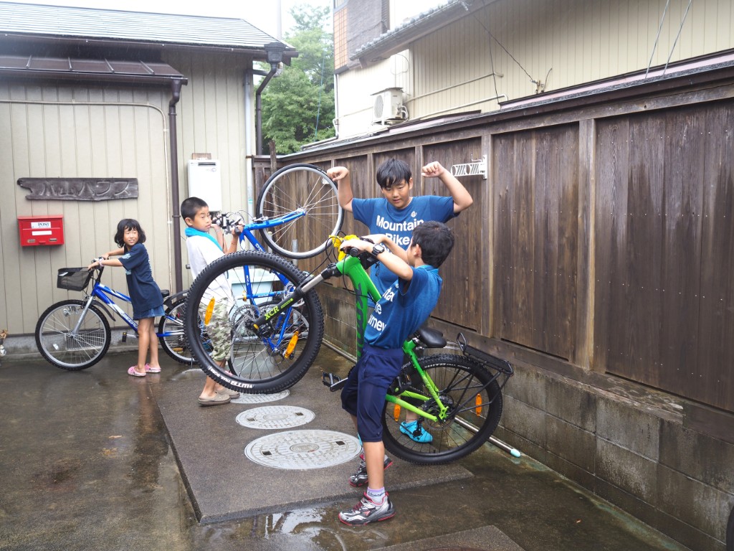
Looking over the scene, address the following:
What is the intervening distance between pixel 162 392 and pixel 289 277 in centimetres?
296

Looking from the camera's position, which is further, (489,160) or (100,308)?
(100,308)

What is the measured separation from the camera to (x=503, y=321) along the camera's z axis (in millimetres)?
4914

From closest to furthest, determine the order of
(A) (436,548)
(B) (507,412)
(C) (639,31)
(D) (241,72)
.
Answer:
(A) (436,548)
(B) (507,412)
(C) (639,31)
(D) (241,72)

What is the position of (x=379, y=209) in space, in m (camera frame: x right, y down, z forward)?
(0.09, -0.46, 4.60)

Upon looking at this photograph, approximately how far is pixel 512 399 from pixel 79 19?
26.4 ft

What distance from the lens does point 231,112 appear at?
9.08 meters

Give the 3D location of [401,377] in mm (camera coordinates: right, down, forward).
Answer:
(222, 647, 4207)

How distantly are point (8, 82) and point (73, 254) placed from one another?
2.12 meters

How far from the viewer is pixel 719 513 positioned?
10.5 feet

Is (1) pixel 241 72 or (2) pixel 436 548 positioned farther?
(1) pixel 241 72

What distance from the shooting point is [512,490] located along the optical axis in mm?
4129

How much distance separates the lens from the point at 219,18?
1045 centimetres

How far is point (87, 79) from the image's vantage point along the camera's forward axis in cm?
788

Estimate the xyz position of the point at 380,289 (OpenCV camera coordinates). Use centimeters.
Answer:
(10, 10, 451)

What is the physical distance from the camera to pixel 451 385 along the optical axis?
14.4 ft

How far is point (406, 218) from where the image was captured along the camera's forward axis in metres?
4.44

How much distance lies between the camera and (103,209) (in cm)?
828

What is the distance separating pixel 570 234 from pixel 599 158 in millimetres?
520

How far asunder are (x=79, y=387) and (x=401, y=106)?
26.9ft

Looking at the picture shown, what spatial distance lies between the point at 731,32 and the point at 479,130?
2.94 meters

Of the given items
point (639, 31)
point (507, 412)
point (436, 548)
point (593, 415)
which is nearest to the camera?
point (436, 548)

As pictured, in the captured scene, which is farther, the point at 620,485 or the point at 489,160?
the point at 489,160
